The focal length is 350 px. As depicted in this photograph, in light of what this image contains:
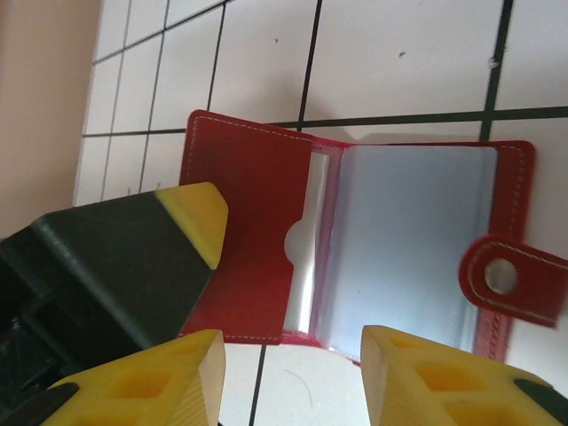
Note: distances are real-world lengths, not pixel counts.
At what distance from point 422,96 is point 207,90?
0.583 ft

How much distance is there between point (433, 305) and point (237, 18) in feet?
0.78

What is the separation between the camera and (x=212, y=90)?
0.891 ft

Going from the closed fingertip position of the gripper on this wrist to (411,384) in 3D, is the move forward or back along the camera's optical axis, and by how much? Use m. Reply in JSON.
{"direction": "back", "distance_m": 0.032}

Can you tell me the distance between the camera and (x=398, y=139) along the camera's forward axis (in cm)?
16.2

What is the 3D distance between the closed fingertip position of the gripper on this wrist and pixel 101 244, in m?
0.07

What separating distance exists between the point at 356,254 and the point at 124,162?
300 mm

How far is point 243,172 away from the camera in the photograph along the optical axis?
158 mm

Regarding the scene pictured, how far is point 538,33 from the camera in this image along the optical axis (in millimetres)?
128

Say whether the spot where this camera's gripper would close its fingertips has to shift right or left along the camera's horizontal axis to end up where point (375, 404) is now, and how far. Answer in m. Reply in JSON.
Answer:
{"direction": "right", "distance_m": 0.019}

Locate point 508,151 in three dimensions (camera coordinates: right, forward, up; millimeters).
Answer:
(83, 129, 24)

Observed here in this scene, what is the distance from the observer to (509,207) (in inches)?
4.99

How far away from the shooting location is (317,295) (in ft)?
0.61

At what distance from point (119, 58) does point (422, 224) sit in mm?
415

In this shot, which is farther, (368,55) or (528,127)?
(368,55)

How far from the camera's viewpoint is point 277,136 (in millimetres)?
161

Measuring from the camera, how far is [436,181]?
5.84 inches

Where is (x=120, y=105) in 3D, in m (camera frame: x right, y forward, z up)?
(-0.188, 0.400, 0.128)

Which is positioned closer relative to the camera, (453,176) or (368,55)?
(453,176)

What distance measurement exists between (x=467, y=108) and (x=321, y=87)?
8.1cm

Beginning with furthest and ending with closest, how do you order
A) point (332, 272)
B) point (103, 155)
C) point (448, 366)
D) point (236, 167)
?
point (103, 155) > point (332, 272) > point (236, 167) > point (448, 366)

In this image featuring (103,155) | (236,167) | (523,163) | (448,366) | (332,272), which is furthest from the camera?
(103,155)

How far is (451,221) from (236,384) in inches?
6.55

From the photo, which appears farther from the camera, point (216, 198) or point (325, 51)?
point (325, 51)

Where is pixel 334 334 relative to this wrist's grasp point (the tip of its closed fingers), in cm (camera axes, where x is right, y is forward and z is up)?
(2.3, 8.4, -2.5)

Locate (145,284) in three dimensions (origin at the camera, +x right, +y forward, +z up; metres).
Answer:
(-0.045, 0.114, -0.022)

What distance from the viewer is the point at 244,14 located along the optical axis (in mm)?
252
